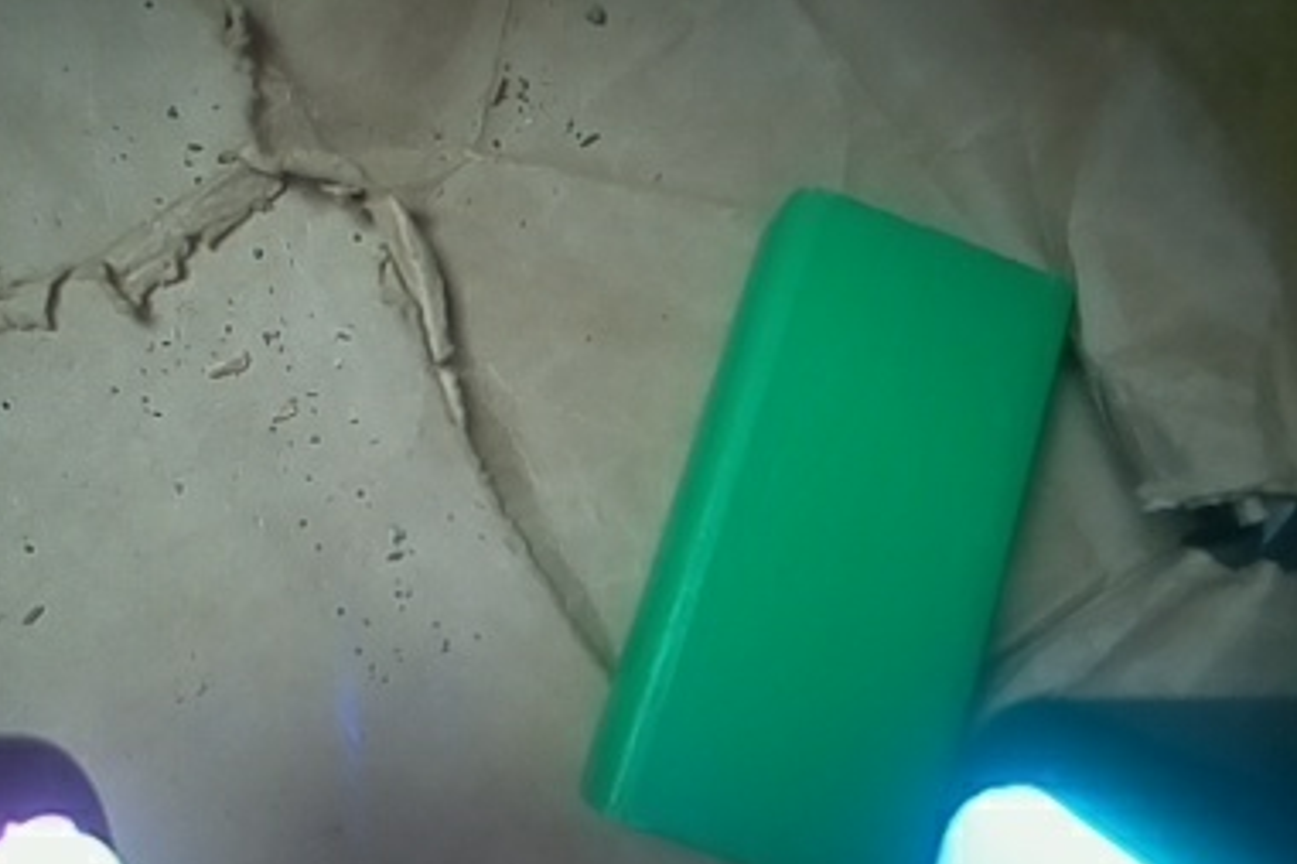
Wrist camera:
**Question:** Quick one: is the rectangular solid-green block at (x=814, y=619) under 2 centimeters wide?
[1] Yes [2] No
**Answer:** 2

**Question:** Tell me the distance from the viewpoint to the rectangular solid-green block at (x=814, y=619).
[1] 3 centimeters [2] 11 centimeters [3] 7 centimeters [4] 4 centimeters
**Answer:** 2

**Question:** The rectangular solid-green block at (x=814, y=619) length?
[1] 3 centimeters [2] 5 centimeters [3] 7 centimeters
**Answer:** 3

